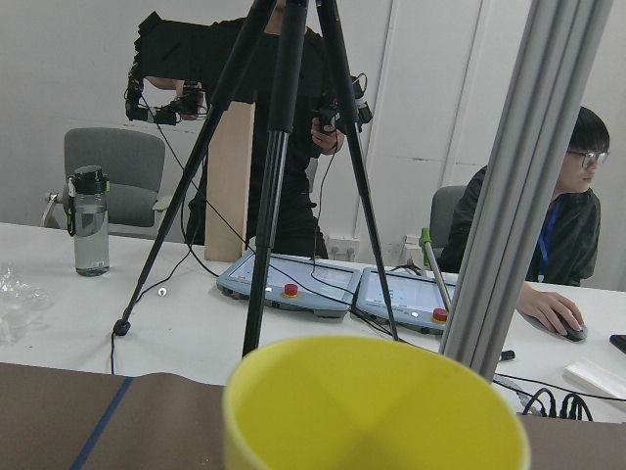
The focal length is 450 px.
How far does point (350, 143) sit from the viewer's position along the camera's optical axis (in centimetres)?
60.0

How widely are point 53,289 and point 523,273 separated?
0.888 m

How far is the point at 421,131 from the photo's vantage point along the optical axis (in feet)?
7.816

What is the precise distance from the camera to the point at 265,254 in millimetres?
423

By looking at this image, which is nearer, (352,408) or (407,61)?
(352,408)

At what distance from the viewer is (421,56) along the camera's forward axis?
2.262 m

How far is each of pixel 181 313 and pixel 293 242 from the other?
0.593 meters

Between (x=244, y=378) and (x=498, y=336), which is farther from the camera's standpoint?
(x=498, y=336)

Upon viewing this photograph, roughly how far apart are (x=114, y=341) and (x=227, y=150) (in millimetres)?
496

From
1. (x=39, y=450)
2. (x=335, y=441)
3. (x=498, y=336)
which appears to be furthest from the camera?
(x=498, y=336)

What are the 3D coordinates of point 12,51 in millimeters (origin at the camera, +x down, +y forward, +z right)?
(-905, 2198, -1465)

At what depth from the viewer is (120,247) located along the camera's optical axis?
118.1 cm

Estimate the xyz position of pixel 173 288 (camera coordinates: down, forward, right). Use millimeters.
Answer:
(112, 1001, -307)

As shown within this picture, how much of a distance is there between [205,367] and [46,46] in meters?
2.145

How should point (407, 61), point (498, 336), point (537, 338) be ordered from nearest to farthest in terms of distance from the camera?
1. point (498, 336)
2. point (537, 338)
3. point (407, 61)

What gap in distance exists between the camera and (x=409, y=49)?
225.2 cm

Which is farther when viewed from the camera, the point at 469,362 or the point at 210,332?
the point at 210,332

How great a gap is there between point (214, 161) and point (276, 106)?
67.8cm

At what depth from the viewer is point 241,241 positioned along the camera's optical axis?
115.2cm

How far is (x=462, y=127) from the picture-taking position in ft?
7.758

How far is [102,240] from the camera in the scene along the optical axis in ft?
3.283

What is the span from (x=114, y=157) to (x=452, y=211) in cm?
148.0

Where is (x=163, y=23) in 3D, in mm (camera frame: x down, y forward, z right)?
(-457, 968, -319)
